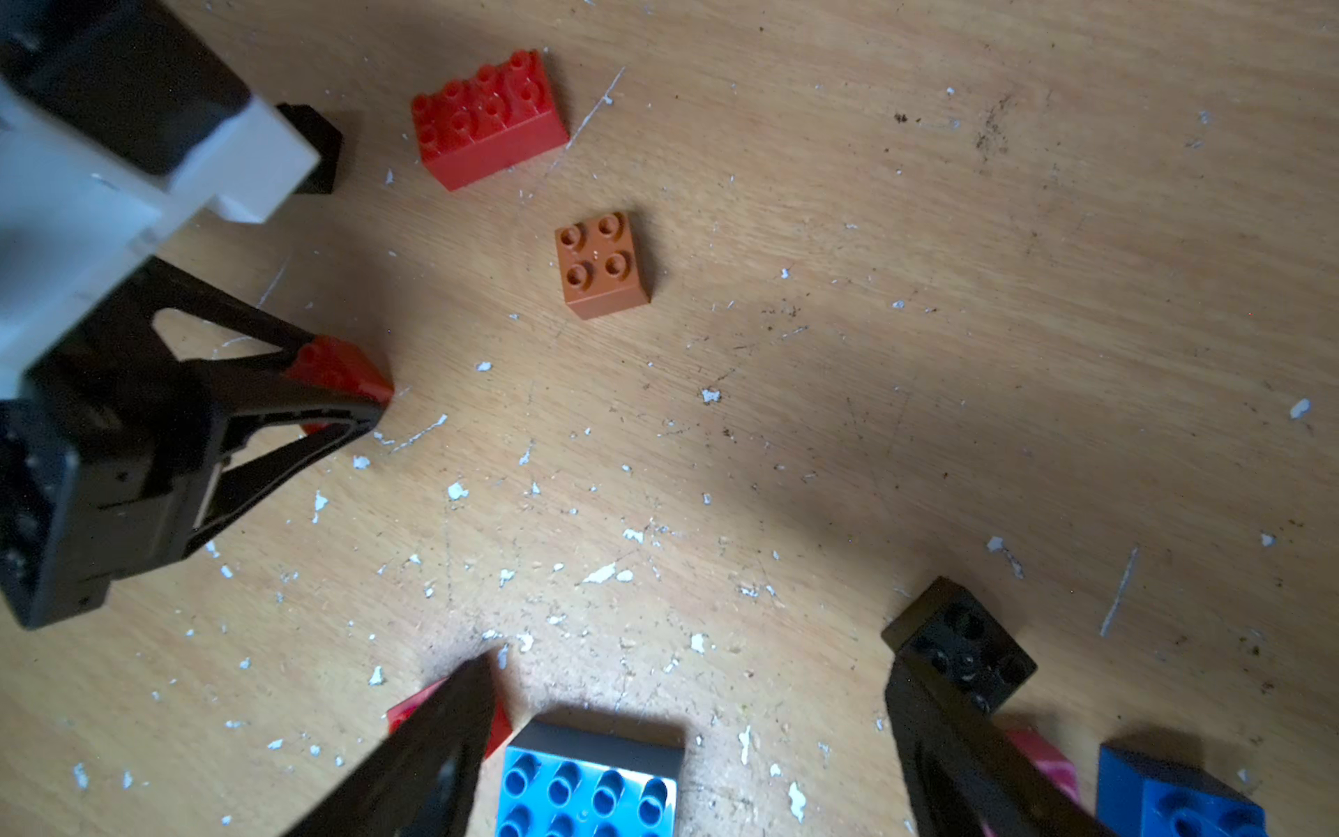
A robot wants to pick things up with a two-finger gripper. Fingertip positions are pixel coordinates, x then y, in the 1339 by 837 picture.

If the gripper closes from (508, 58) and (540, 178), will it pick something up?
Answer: Yes

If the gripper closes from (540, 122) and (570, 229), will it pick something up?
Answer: No

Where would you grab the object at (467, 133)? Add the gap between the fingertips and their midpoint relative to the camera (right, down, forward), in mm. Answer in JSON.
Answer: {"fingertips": [[414, 176], [569, 70]], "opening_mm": 87, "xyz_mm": [-88, -128, 222]}

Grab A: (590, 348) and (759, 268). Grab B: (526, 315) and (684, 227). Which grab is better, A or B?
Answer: B

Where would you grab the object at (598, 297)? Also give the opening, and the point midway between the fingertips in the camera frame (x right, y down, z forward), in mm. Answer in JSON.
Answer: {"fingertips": [[547, 289], [667, 257]], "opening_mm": 54, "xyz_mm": [-31, -57, 203]}

